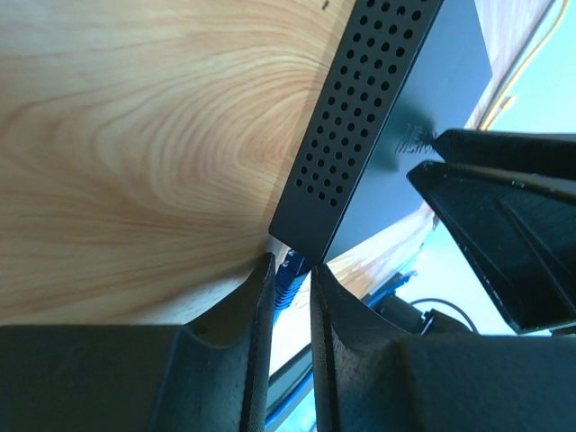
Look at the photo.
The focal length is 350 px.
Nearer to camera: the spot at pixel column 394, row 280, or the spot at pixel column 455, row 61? the spot at pixel column 455, row 61
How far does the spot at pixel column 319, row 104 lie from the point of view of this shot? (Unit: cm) approximately 11.5 cm
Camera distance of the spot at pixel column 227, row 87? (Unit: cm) approximately 8.2 cm
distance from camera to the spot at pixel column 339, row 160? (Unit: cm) approximately 11.6 cm
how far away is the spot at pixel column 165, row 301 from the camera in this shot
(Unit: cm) approximately 10.5 cm
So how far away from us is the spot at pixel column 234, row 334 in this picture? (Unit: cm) approximately 7.2 cm
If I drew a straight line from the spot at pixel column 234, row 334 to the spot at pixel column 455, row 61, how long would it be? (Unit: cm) approximately 12.8 cm
